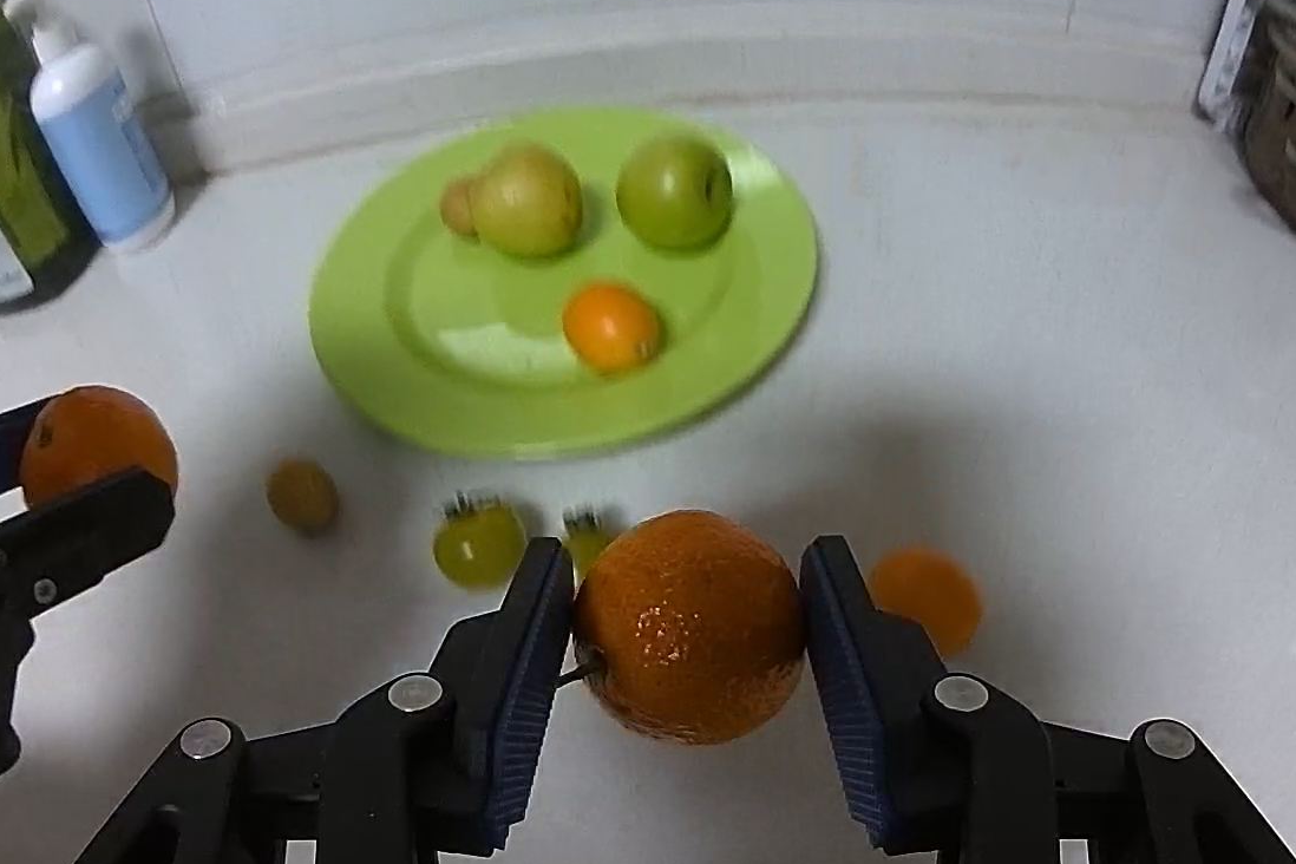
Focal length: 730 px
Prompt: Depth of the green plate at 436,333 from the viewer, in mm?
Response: roughly 291 mm

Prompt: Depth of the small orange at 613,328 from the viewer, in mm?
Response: roughly 255 mm

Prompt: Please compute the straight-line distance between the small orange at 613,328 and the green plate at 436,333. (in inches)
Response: roughly 3.4 in

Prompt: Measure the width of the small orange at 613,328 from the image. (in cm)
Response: roughly 3.5 cm

